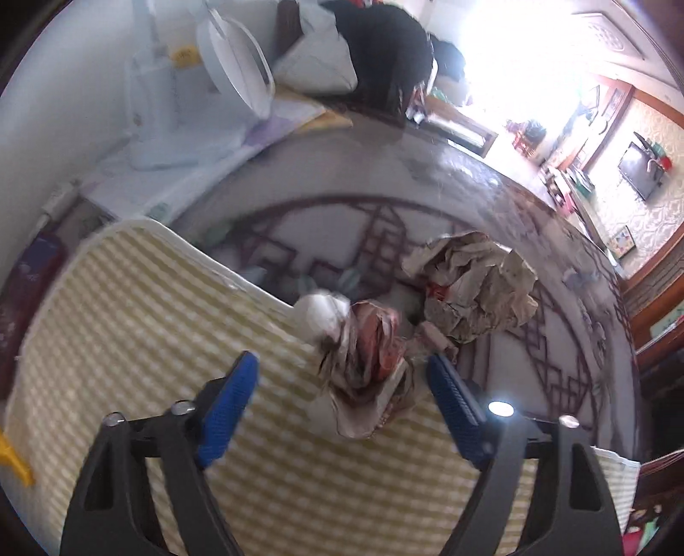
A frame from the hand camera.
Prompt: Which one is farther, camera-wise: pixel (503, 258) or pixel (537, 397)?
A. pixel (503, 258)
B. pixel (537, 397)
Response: B.

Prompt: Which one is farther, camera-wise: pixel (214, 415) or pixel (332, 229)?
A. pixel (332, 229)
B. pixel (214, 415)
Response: A.

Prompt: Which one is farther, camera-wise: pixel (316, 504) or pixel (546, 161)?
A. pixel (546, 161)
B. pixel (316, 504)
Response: A.

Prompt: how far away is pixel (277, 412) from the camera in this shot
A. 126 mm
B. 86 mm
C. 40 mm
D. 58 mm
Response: A.

